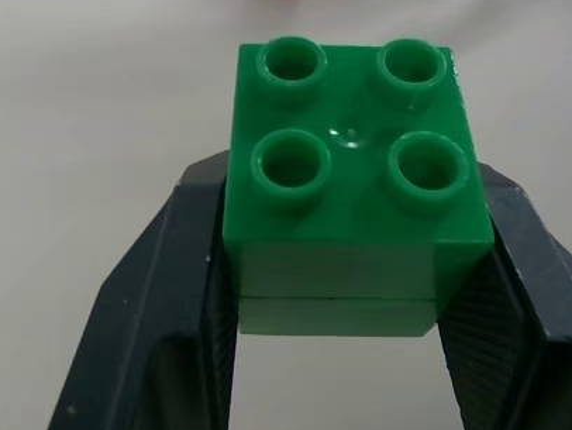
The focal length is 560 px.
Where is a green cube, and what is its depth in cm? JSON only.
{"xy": [355, 200], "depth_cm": 6.8}
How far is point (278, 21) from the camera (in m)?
0.29
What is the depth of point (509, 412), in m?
0.06
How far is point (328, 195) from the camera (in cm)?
6.9
